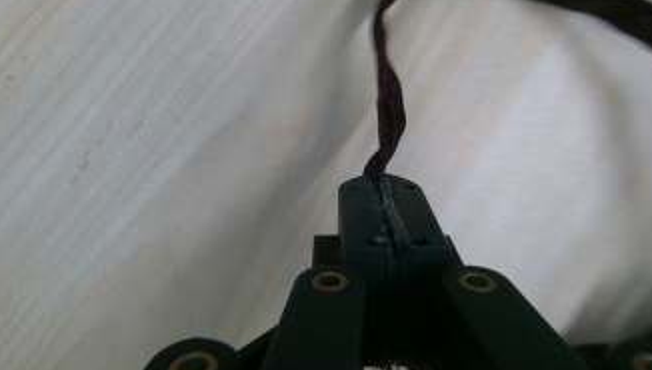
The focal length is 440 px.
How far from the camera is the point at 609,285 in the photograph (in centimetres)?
13.9

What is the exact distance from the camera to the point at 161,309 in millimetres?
131

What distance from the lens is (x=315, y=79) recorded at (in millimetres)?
135

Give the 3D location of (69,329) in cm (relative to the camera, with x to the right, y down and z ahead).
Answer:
(-7.6, 4.2, 12.9)

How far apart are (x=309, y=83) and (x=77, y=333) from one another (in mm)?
102

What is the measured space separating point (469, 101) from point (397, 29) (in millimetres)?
32

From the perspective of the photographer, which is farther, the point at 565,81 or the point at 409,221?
the point at 565,81

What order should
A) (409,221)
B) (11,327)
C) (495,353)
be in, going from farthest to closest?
(11,327) > (409,221) > (495,353)

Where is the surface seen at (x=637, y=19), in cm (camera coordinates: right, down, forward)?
(10.3, -5.5, 14.0)

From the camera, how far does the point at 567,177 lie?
0.139 metres

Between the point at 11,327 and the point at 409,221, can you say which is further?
the point at 11,327

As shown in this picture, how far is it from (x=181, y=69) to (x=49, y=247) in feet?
0.215

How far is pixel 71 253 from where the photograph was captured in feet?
0.426

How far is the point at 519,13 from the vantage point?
0.139 m

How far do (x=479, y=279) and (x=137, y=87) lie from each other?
0.365ft

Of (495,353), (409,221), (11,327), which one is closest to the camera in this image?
(495,353)

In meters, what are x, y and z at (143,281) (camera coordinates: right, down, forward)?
(-0.054, 0.029, 0.131)

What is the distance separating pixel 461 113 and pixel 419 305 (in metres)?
0.077

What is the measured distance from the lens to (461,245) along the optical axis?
0.136m

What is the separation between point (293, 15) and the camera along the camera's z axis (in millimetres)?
135

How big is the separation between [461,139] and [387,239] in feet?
0.220

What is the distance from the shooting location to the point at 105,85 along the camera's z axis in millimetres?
131

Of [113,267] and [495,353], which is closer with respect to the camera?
[495,353]
